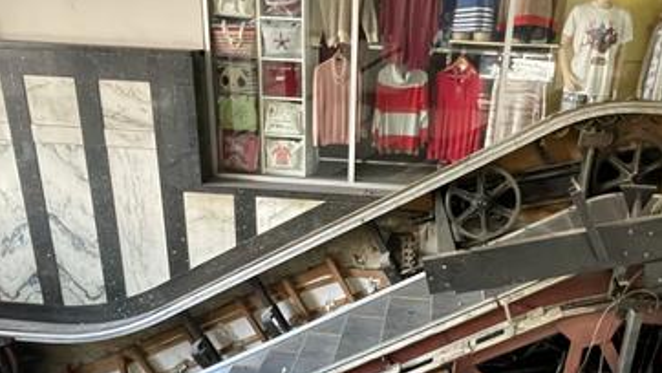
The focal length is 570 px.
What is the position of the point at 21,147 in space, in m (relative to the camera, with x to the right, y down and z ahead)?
(-2.24, -0.28, 4.44)

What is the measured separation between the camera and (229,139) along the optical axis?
14.3 feet

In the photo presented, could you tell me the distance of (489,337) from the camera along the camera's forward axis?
2.77 meters

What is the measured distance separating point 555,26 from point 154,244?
327cm

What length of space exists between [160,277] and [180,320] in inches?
14.6

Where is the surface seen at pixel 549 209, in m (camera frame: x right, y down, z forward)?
(1.39, 0.14, 3.48)

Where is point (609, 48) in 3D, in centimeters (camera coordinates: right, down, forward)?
(185, -91, 363)

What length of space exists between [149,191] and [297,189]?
110 centimetres

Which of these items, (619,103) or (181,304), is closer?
(619,103)

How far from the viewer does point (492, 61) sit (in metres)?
3.84

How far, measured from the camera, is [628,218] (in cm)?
234

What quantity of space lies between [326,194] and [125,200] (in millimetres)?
1509

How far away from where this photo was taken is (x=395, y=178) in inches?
164

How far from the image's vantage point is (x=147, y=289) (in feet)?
15.0

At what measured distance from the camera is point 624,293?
2510 millimetres

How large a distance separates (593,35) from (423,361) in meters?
2.38

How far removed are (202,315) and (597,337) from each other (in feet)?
9.69

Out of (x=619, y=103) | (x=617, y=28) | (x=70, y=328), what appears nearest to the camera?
(x=619, y=103)

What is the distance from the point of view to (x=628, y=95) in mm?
3707

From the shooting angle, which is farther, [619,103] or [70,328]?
[70,328]

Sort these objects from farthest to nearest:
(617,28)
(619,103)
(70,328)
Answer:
1. (70,328)
2. (617,28)
3. (619,103)

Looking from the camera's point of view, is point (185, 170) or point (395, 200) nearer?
point (395, 200)

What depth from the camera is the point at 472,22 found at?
380 centimetres
